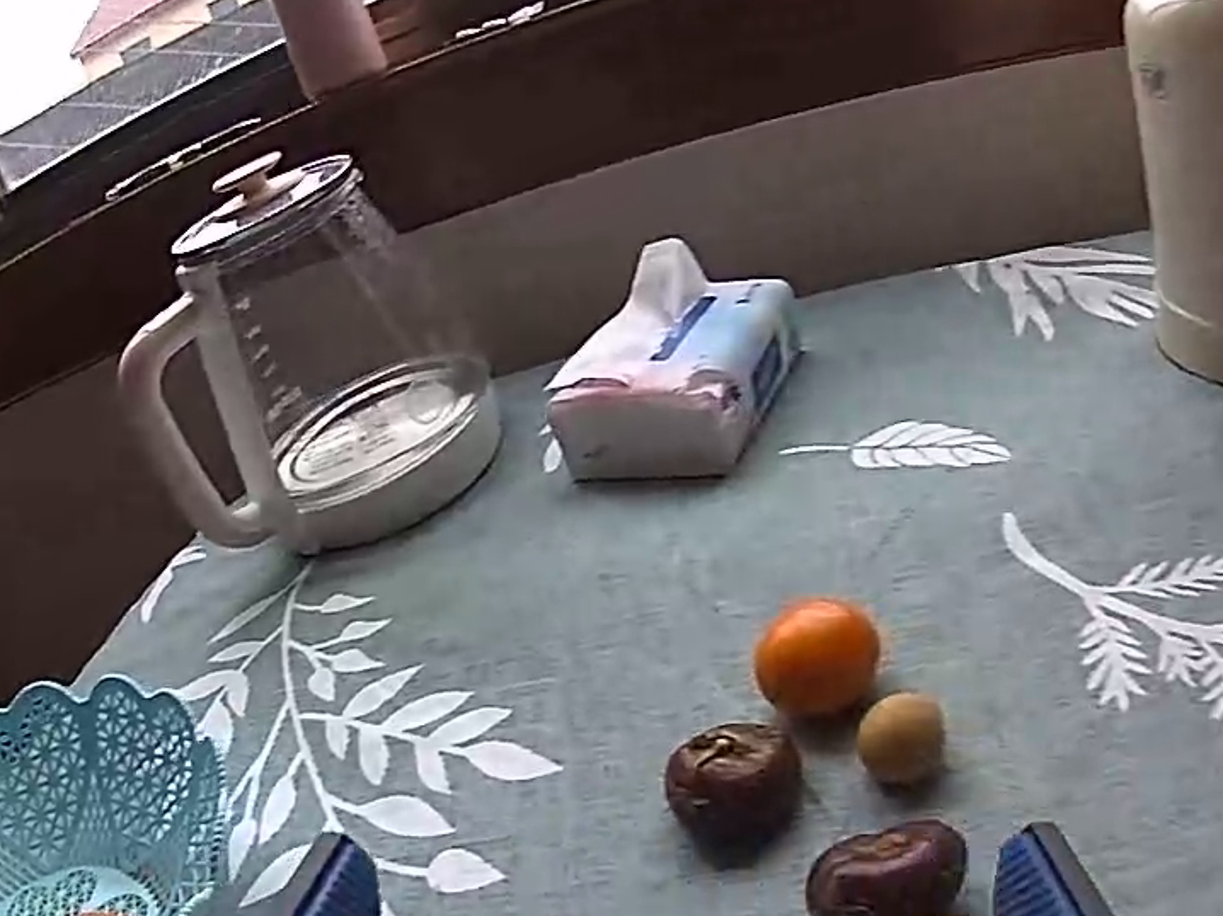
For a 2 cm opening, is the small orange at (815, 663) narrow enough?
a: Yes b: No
b
